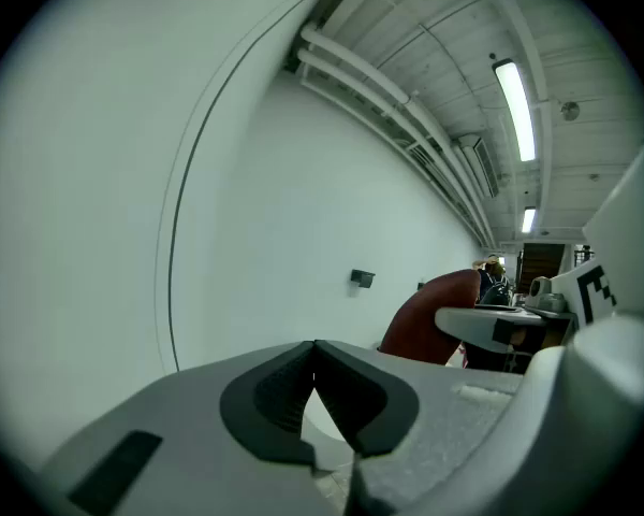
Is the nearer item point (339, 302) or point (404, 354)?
point (404, 354)

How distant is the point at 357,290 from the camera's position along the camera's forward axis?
1.385 metres

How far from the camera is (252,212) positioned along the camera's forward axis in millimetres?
963

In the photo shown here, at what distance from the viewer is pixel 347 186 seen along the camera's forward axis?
1282 mm

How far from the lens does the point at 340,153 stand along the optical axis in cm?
123.9

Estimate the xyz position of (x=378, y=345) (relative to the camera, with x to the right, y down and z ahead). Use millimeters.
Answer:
(606, 931, 1561)

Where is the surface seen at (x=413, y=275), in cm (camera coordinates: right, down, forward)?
(108.9, 20.9, 178.1)

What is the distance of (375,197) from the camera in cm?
143.1

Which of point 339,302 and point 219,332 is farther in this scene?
point 339,302

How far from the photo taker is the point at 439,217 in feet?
6.714

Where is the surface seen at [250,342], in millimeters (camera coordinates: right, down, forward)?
(-490, 585, 986)

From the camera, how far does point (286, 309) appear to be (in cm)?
110.1

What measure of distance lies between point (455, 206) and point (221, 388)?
3.187m

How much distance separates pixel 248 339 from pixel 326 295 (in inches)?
25.88

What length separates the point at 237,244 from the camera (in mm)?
933

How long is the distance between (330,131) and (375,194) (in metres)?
0.686

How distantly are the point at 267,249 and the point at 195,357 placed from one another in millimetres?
879

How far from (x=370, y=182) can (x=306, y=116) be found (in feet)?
2.624

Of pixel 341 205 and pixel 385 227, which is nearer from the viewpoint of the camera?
pixel 341 205

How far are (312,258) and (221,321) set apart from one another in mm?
761

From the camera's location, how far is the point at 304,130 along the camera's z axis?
1079mm

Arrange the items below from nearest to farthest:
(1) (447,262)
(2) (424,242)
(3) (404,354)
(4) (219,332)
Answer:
1. (3) (404,354)
2. (4) (219,332)
3. (2) (424,242)
4. (1) (447,262)

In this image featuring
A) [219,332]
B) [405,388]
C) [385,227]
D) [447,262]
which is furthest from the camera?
[447,262]
